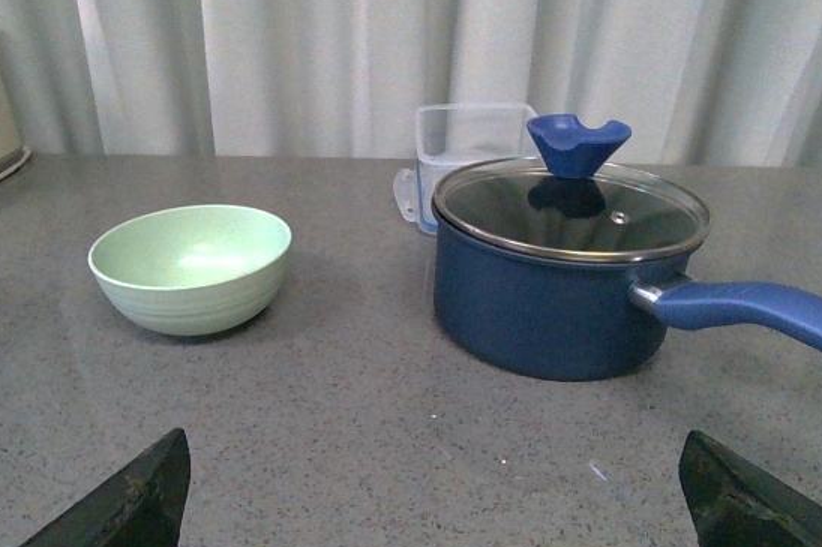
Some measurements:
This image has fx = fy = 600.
gap fingertips the green bowl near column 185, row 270: 398 mm
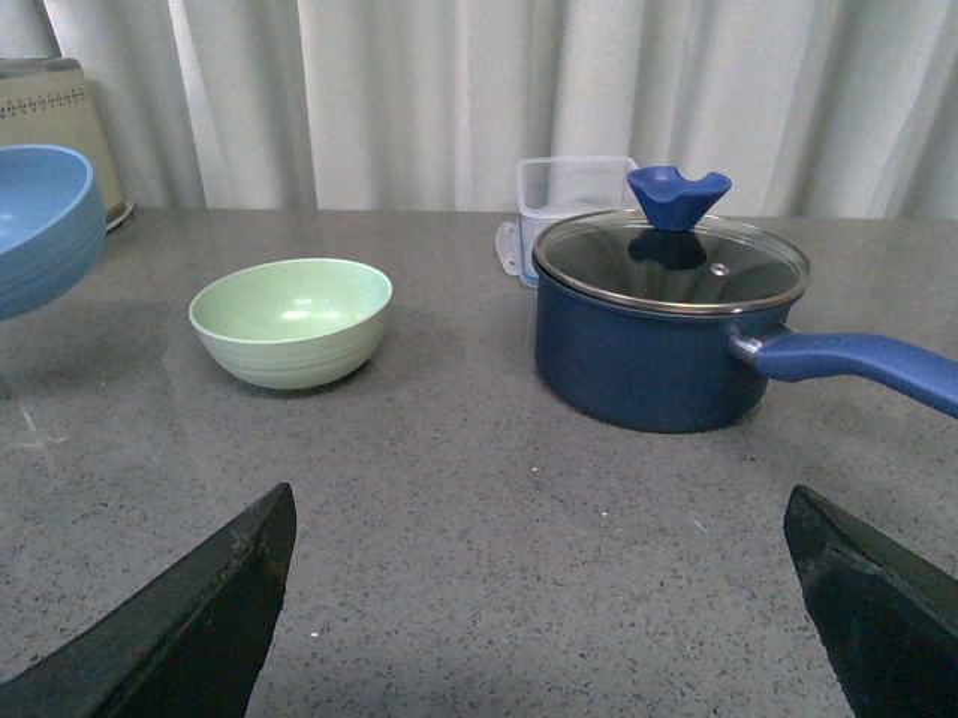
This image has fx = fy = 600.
gap fingertips the blue bowl near column 51, row 243: 346 mm
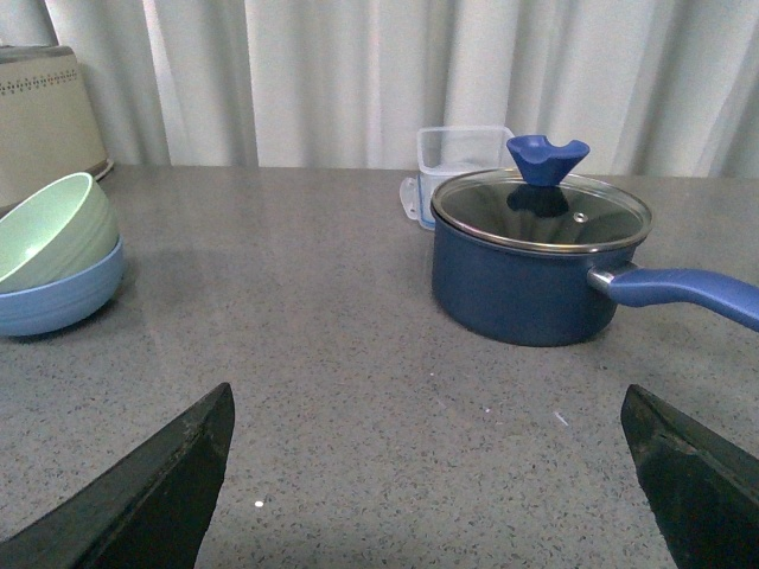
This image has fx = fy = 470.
gap fingertips the green bowl near column 62, row 230: 337 mm
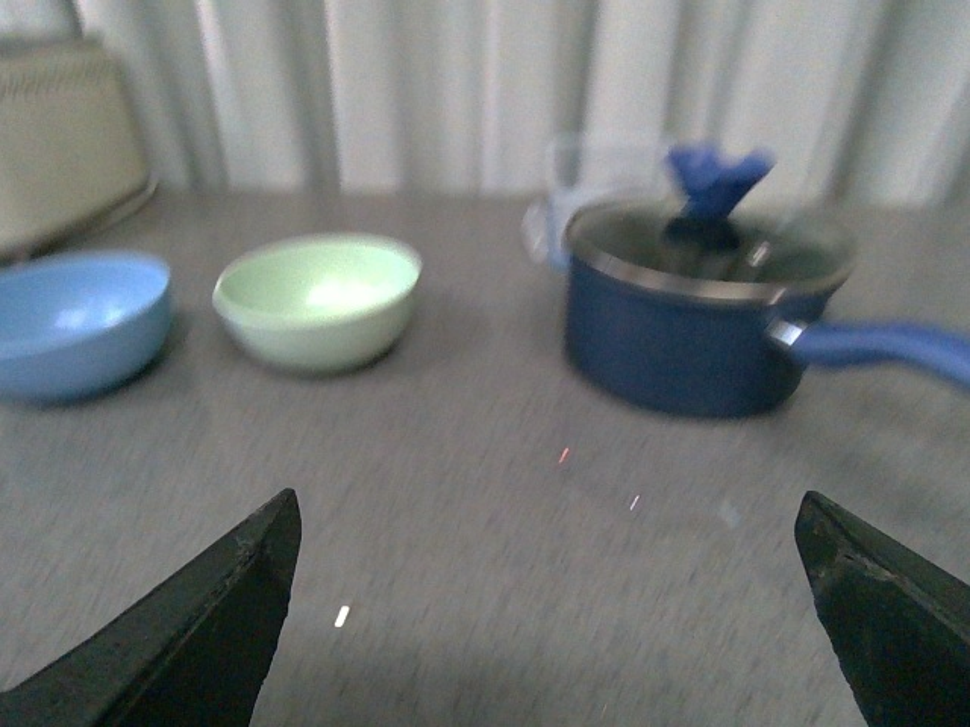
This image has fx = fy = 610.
gap fingertips the green bowl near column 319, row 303: 397 mm
